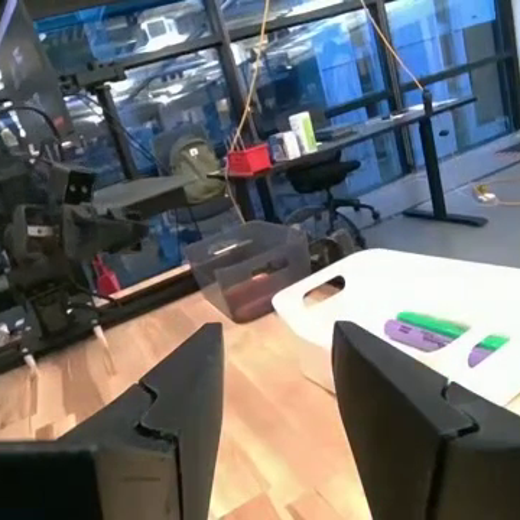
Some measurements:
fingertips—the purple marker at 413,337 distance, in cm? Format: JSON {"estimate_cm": 36.3}
